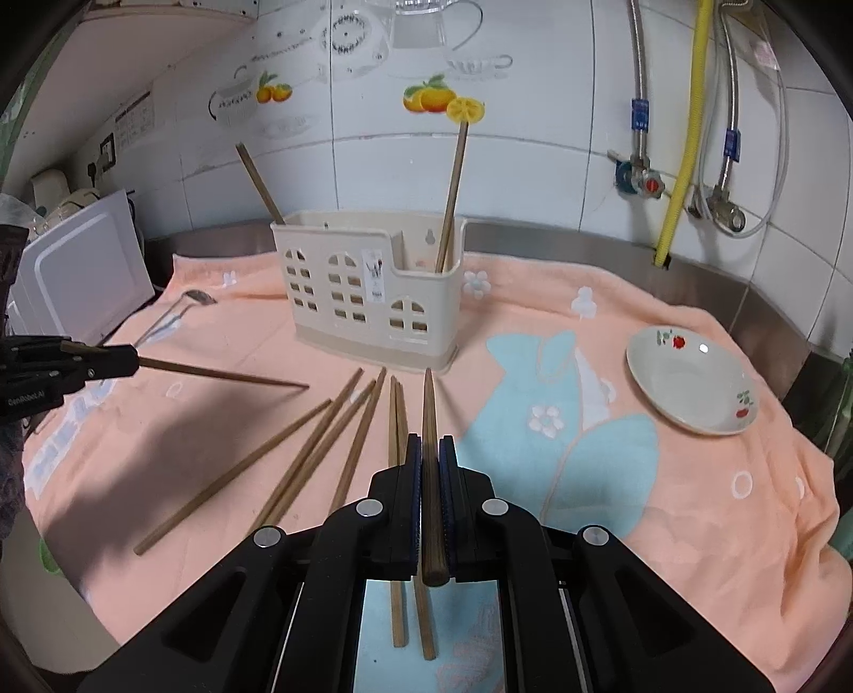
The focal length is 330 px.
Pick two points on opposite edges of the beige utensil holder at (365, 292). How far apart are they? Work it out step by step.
True size ≈ 15.6 cm
Edges: (361, 359), (369, 211)
Size in the image = √((369 - 361)² + (359 - 211)²) = 148 px
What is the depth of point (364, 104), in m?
0.32
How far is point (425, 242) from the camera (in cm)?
30.6
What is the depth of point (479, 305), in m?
0.43
